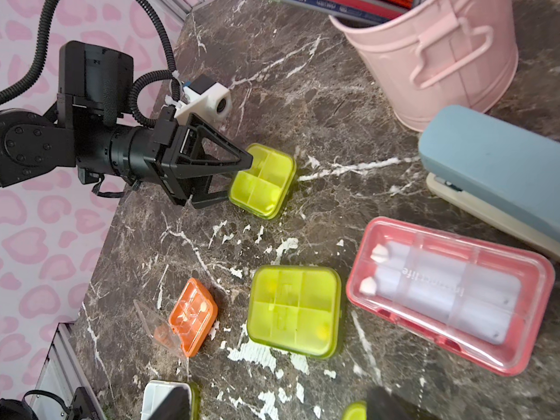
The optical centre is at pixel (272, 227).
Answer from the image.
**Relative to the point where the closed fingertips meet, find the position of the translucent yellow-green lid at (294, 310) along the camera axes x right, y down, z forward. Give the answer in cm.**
(1.7, 1.6, 17.1)

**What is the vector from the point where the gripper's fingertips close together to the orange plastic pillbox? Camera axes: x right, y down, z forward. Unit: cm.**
(-10.0, 5.2, 27.4)

